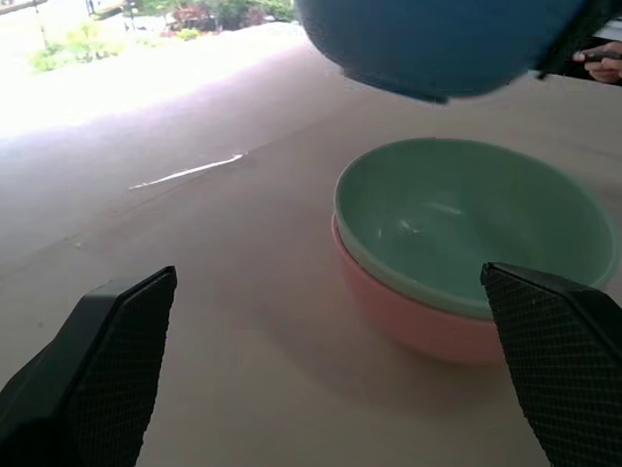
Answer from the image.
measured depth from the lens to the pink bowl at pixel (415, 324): 20.9 centimeters
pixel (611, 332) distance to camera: 7.0 centimeters
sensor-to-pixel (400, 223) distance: 28.5 centimeters
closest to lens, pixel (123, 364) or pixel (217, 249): pixel (123, 364)
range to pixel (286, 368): 22.5 centimeters
